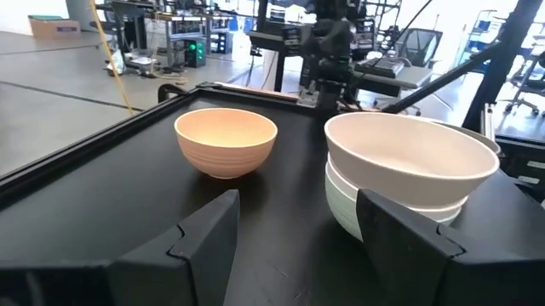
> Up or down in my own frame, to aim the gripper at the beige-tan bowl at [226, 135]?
Move down.
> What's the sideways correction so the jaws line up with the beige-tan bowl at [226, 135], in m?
Should be 0.094m left.
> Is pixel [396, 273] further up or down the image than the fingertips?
In the image, pixel [396, 273] appears further down.
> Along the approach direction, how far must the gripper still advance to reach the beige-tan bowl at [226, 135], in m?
0.357m along the approach axis.
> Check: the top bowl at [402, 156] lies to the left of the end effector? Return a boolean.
false
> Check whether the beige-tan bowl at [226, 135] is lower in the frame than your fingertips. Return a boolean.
False.
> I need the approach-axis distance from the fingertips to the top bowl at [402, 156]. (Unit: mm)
Approximately 242mm.
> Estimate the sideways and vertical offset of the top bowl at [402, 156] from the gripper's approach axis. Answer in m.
It's 0.156m right and 0.069m down.
